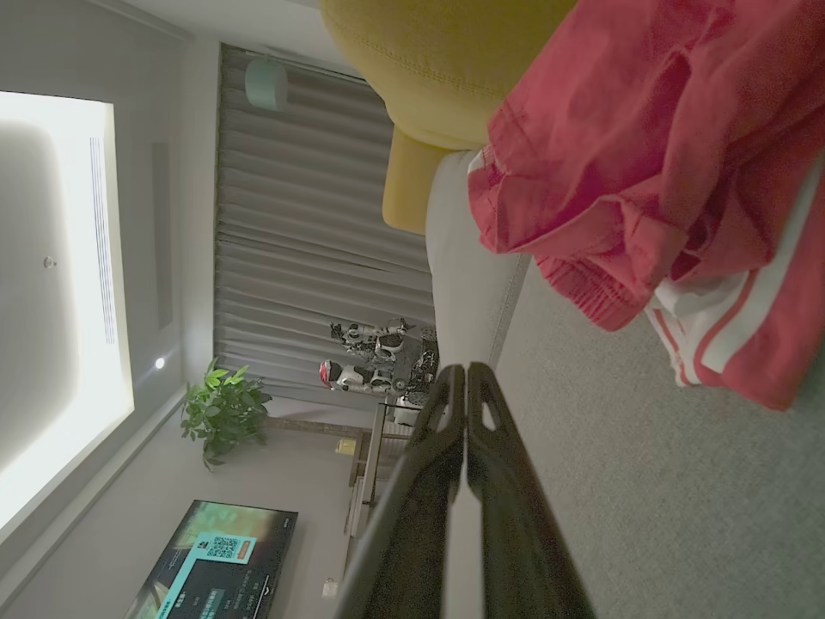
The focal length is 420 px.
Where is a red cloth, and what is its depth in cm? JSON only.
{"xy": [638, 200], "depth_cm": 12.6}
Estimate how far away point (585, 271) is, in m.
0.19
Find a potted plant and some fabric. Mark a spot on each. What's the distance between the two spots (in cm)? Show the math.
Potted plant: at (223, 407), depth ≈ 341.0 cm
Fabric: at (314, 267), depth ≈ 383.3 cm
Gap across the image ≈ 134.2 cm
Depth gap = 383.3 - 341.0 = 42.3 cm
Total distance = √(gap across the image² + depth gap²) = √(134.2² + 42.3²) = 140.7 cm
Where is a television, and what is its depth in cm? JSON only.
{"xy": [210, 579], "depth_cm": 246.9}
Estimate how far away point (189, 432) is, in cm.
340.2
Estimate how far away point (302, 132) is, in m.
3.38
